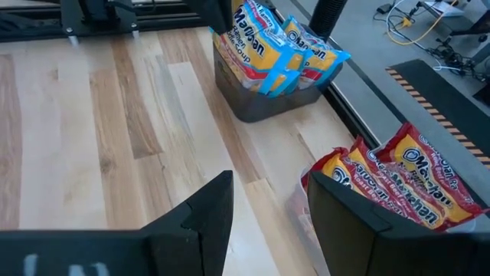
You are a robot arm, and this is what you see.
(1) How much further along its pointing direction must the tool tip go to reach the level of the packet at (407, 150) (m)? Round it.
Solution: 0.21
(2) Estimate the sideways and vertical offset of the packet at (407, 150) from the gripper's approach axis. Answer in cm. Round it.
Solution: right: 20, then down: 7
